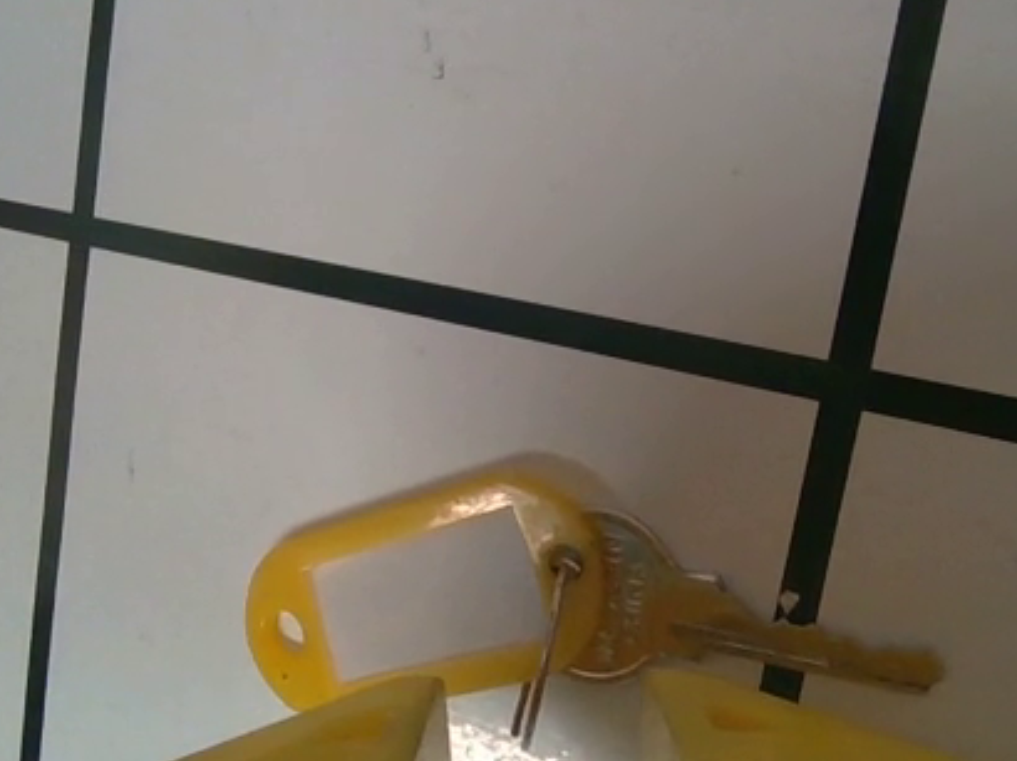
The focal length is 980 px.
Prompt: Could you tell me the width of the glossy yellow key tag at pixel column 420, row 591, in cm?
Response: Probably around 2.4 centimetres.

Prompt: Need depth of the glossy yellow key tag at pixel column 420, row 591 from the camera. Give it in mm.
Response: Approximately 113 millimetres.

